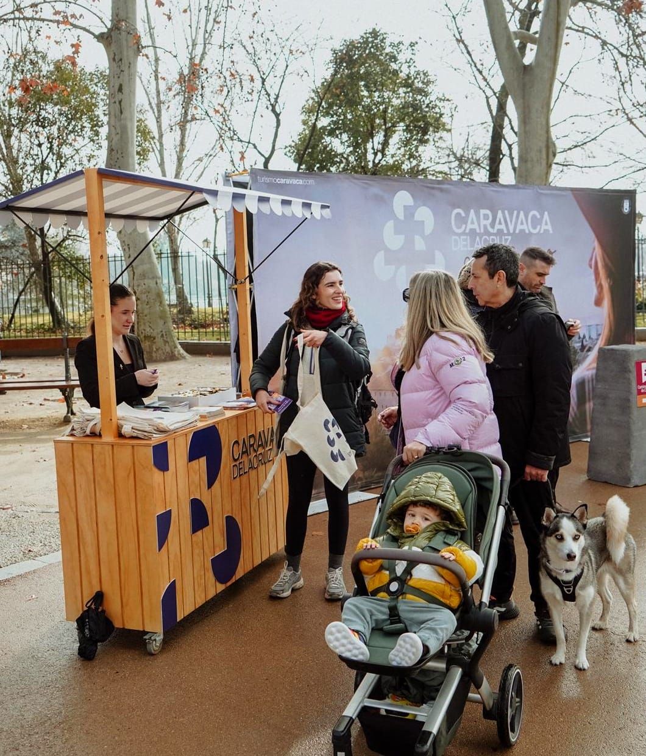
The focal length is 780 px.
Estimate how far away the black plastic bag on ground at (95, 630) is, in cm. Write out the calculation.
Edge pixels: (100, 591), (83, 660)
Physical size ≈ 35.7 cm
Size in the image = √((100 - 83)² + (660 - 591)²) = 71 px
Distance = focal length · physical size / size in the image = 780 · 35.7 / 71 = 392.2 cm
